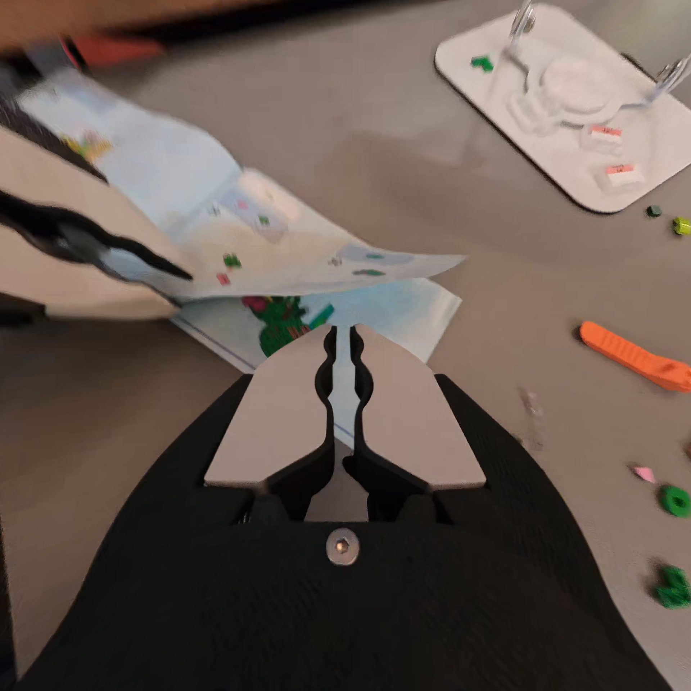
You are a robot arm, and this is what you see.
- Between the white tray near (467, 86) and the orange brick separator near (635, 358), how far is it?
- The white tray near (467, 86) lies at a distance from the orange brick separator near (635, 358) of about 26.6 cm.
- Am I right that the orange brick separator near (635, 358) is closer to the camera than pixel (291, 7), or not?
- yes
- For the log: distance between pixel (590, 538) and pixel (688, 570)?
- The distance of pixel (590, 538) from pixel (688, 570) is about 5.4 cm.
- How far does pixel (83, 185) lie from the point of view of this shot?
- The image puts pixel (83, 185) at a depth of 13.9 cm.
